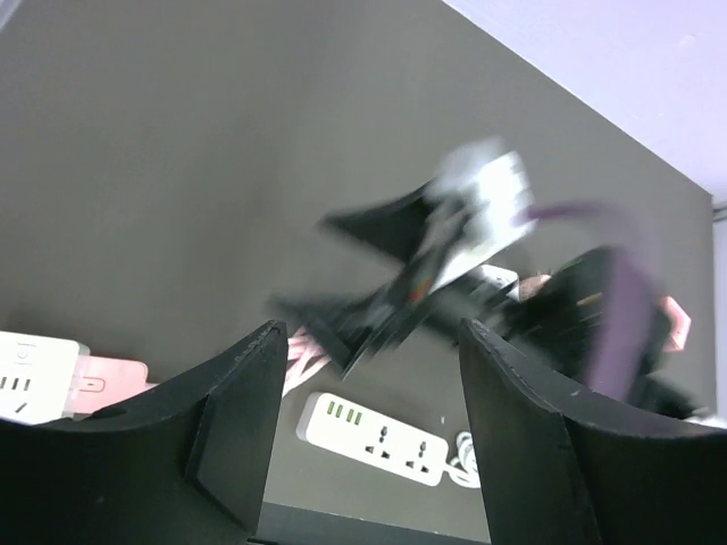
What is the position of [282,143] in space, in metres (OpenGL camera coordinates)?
(-0.098, 0.145, -0.497)

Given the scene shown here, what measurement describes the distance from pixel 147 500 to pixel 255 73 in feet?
1.701

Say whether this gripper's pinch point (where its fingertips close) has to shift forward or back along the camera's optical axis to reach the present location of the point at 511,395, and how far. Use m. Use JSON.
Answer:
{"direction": "back", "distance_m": 0.058}

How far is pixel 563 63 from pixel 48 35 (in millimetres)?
702

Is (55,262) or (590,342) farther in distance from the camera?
(55,262)

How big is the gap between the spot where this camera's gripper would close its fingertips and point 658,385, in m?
0.242

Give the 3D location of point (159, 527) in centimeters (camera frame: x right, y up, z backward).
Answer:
(-3.2, -3.9, -6.8)

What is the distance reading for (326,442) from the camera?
420 mm

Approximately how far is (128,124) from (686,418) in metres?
0.521

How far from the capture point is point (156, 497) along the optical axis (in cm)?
6.3

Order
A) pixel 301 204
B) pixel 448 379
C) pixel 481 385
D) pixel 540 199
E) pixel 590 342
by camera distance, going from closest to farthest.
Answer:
pixel 481 385 → pixel 590 342 → pixel 301 204 → pixel 448 379 → pixel 540 199

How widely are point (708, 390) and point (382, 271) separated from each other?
65.5cm

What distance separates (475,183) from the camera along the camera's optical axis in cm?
23.0

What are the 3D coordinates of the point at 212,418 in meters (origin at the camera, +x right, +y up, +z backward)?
(-0.029, -0.027, -0.083)

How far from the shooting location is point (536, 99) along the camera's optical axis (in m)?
0.714

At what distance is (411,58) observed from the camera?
61.1cm

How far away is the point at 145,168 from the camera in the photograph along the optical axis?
428 millimetres

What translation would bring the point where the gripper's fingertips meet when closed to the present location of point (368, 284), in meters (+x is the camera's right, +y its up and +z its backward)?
(-0.002, 0.006, -0.360)

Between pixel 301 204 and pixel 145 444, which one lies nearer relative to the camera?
pixel 145 444

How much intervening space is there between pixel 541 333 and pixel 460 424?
0.299m

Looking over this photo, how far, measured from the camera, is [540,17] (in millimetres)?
659

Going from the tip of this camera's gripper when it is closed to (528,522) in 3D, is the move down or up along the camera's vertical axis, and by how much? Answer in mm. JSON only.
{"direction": "down", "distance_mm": 28}

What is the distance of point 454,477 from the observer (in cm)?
50.0

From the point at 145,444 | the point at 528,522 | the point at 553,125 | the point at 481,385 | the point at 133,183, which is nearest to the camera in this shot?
the point at 145,444

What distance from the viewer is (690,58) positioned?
0.660 metres

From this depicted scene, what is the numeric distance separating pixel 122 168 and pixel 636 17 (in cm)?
69.9

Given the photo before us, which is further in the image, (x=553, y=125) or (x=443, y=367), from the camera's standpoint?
(x=553, y=125)
